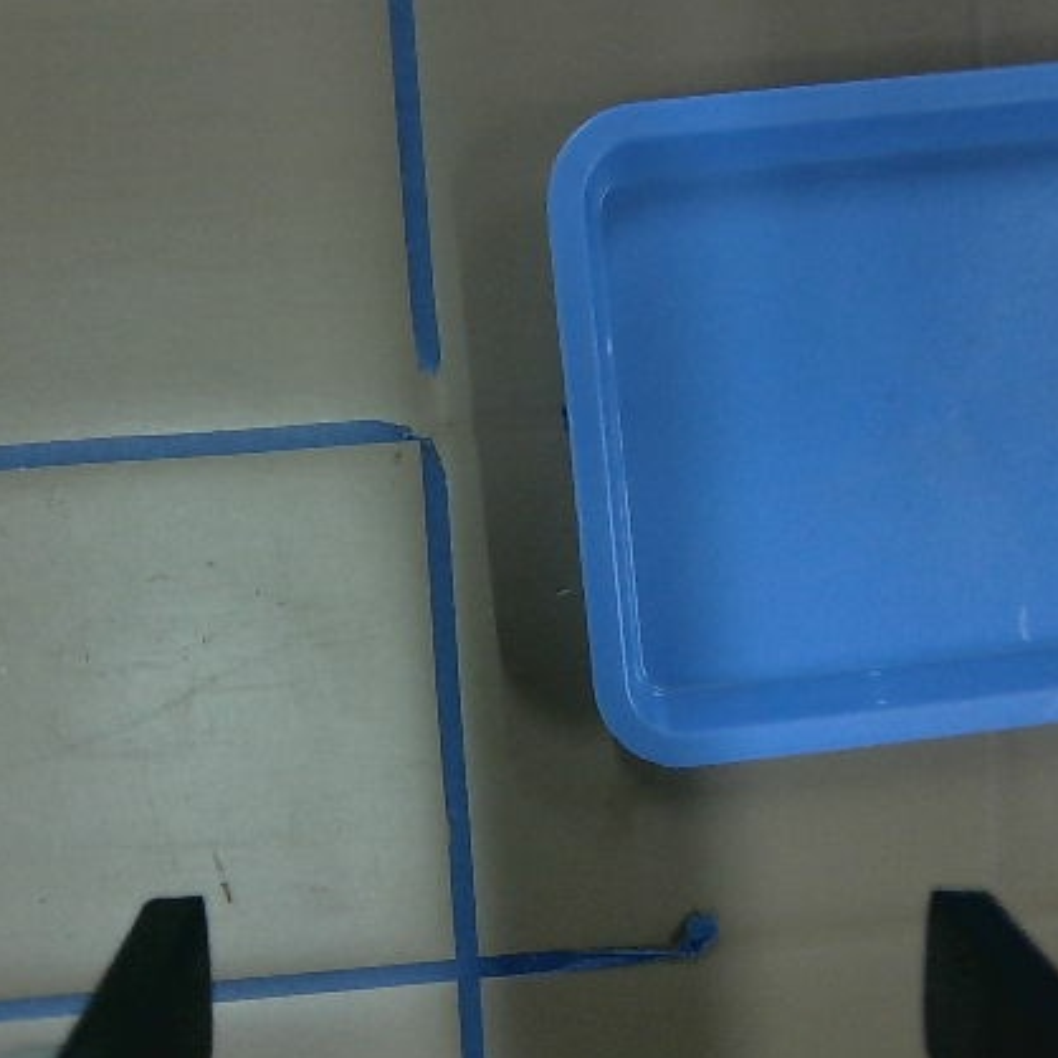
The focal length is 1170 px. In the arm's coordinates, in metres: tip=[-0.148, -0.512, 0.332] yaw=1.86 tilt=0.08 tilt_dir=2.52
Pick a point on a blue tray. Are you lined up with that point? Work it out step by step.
Blue tray: at (922, 342)
Spot straight below the gripper: (469, 568)
Error right in the picture ≈ 0.194 m
Error up in the picture ≈ 0.092 m
Picture right, in the arm's axes = (cos(yaw), sin(yaw)) = (cos(1.86), sin(1.86)) = (-0.285, 0.958)
Picture up, in the arm's axes = (-sin(yaw), cos(yaw)) = (-0.958, -0.285)
Move = error right × picture right + error up × picture up = 0.194 × (-0.285, 0.958) + 0.092 × (-0.958, -0.285) = (-0.143, 0.160) m
Goal = tip + move = (-0.148, -0.512) + (-0.143, 0.160) = (-0.291, -0.352) m
Distance to move = √((-0.143)² + 0.160²) = 0.215 m
Lined up (within 0.02 m)? 0.215 ≥ 0.02, so no
